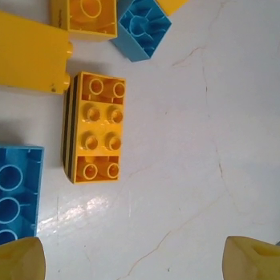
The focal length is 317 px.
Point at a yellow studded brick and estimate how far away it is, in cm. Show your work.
Pixel: (96, 128)
Endpoints: (88, 182), (97, 74)
Apparent span = sqrt((97 - 88)^2 + (182 - 74)^2) = 108 px
Actual span ≈ 6.3 cm
Depth = focal length * actual span / apparent span = 317 * 6.3 / 108 = 18.5 cm
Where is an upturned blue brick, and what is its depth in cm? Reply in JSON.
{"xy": [3, 199], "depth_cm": 15.2}
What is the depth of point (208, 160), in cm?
27.8
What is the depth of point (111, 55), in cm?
20.8
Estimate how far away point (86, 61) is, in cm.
19.8
